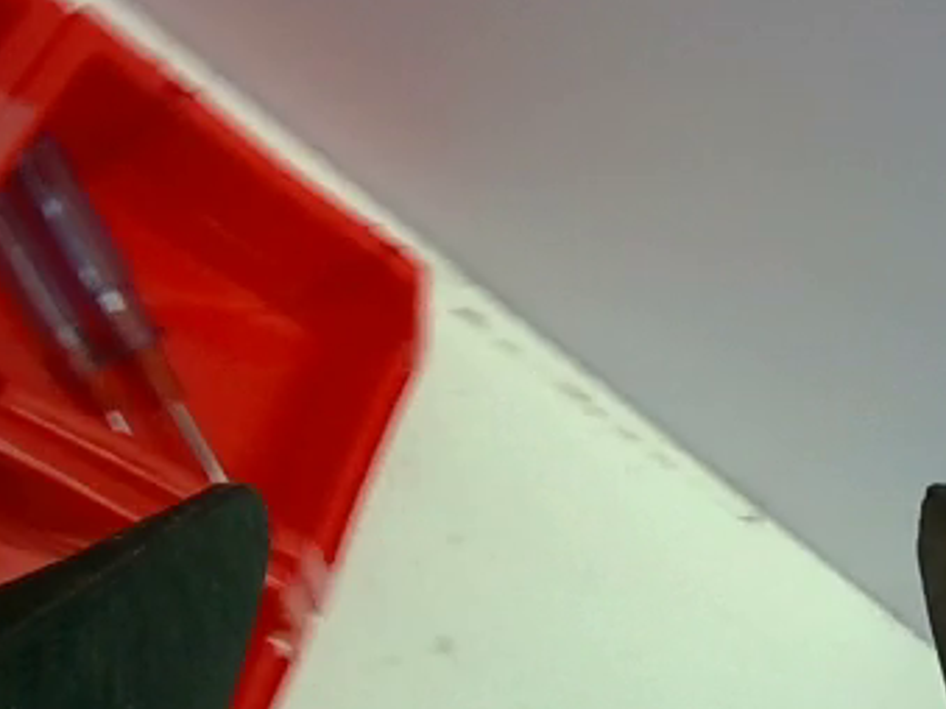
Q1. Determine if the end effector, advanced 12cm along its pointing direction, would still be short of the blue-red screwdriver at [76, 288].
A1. Yes

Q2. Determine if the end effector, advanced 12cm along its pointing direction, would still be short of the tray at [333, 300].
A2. Yes

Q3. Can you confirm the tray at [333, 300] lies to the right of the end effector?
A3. No

